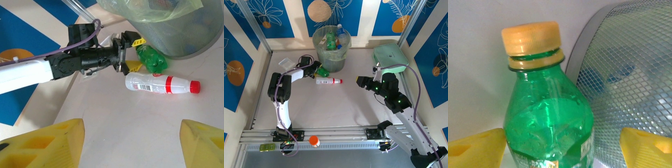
<question>Forward distance along the gripper's pointing direction, fingertips to the bin near [193, 31]?</question>
<answer>300 millimeters</answer>
<question>From the camera, how far is the green bottle near [153, 59]?</question>
<answer>471 millimeters</answer>
<question>For alignment with the green bottle near [153, 59], what lateral step should the arm take?</question>
<answer>right 64 millimeters</answer>
<question>How big is the sideways gap from the hand to the bin near [193, 31], and which way?</question>
<answer>right 139 millimeters</answer>
